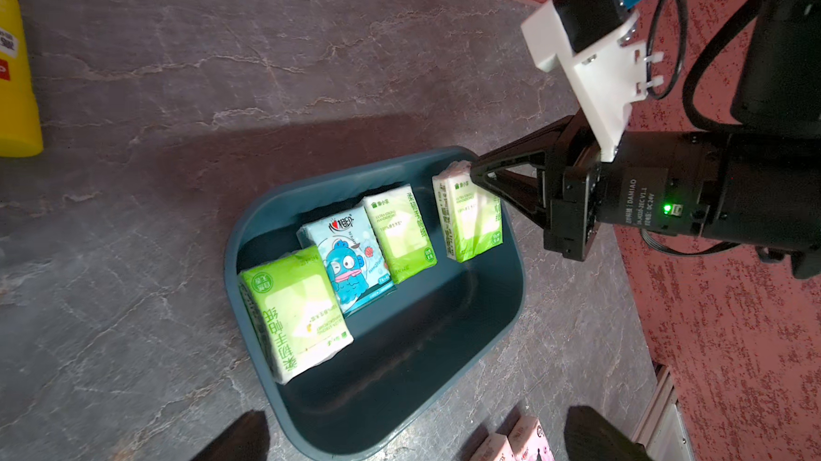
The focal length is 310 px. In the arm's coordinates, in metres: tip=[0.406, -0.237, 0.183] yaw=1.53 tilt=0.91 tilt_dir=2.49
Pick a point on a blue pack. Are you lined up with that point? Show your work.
Blue pack: pixel (342, 233)
Going straight down, the gripper lands at: (292, 373)
Error right in the picture: about 0.028 m
Error up in the picture: about 0.091 m
Picture right, in the arm's axes = (cos(yaw), sin(yaw)) = (cos(1.53), sin(1.53)) = (0.041, 0.999)
Picture up, in the arm's axes = (-sin(yaw), cos(yaw)) = (-0.999, 0.041)
Move = error right * picture right + error up * picture up = 0.028 * (0.041, 0.999) + 0.091 * (-0.999, 0.041) = (-0.090, 0.032) m
Goal = tip + move = (0.406, -0.237) + (-0.090, 0.032) = (0.316, -0.205) m
Distance to move = sqrt((-0.090)^2 + 0.032^2) = 0.096 m
Lined up (within 0.02 m)? 0.096 >= 0.02, so no
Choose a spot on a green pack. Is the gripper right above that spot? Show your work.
Green pack: pixel (301, 331)
Going straight down, the gripper lands at: (292, 373)
Error right in the picture: about 0.003 m
Error up in the picture: about 0.024 m
Picture right, in the arm's axes = (cos(yaw), sin(yaw)) = (cos(1.53), sin(1.53)) = (0.041, 0.999)
Picture up, in the arm's axes = (-sin(yaw), cos(yaw)) = (-0.999, 0.041)
Move = error right * picture right + error up * picture up = 0.003 * (0.041, 0.999) + 0.024 * (-0.999, 0.041) = (-0.024, 0.004) m
Goal = tip + move = (0.406, -0.237) + (-0.024, 0.004) = (0.382, -0.233) m
Distance to move = sqrt((-0.024)^2 + 0.004^2) = 0.024 m
Lined up (within 0.02 m)? 0.024 >= 0.02, so no
